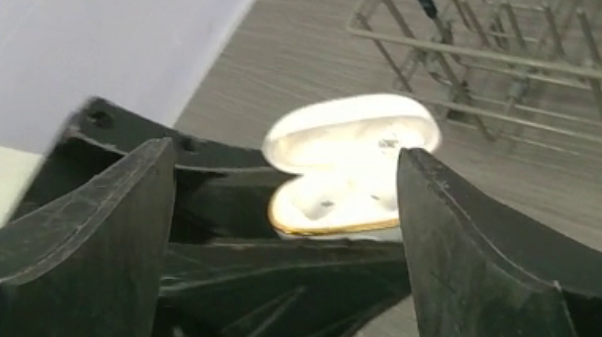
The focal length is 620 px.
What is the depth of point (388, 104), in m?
0.178
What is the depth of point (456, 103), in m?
0.501
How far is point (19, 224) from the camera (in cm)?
9.5
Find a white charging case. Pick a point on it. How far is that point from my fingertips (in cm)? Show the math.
Where the fingertips would meet: pixel (282, 165), depth ≈ 14.9 cm
White charging case: pixel (342, 145), depth ≈ 18.4 cm
Ahead = object depth − fingertip depth = 18.4 − 14.9 = 3.5 cm
Right of the fingertips ≈ 1.7 cm
Down from the fingertips ≈ -0.2 cm
Straight-line distance = √(ahead² + right² + down²) = √(3.5² + 1.7² + (-0.2)²) = 3.9 cm
